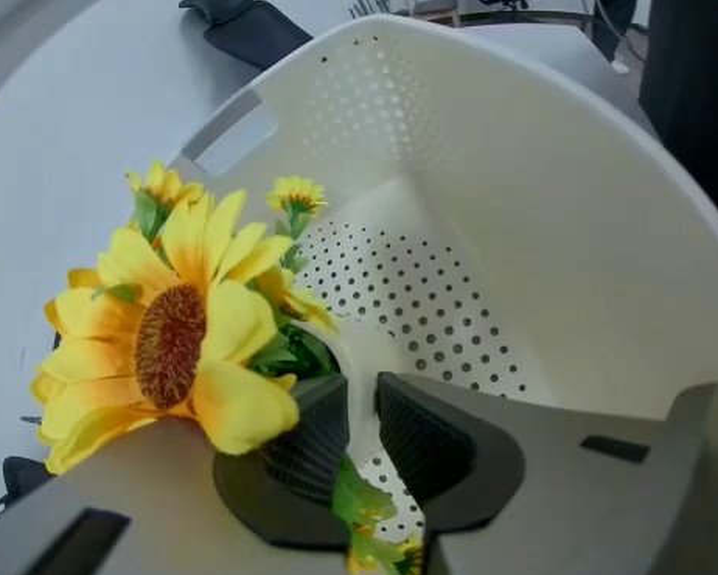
Question: how far away is point (460,282) from the camera in this shot
Answer in cm.
Answer: 16.2

Question: how far away is point (397,324) from the camera in this shot
Answer in cm.
Answer: 17.4

Question: how far away is point (471,299) from the camera in this shot
Answer in cm.
Answer: 15.7

Question: how far away is point (476,325) from the camera in this shot
Answer in cm.
Answer: 15.2

Question: how far away is point (526,393) from the camera in this shot
Answer in cm.
Answer: 12.9

Question: how far away is point (521,384) from the camera in this shot
Answer in cm.
Answer: 13.2

Question: Calculate the distance from point (476,325) to point (460,282). Answer in cm.
Answer: 3.3

Question: Point (196,250) — depth in cm?
Answer: 7.6

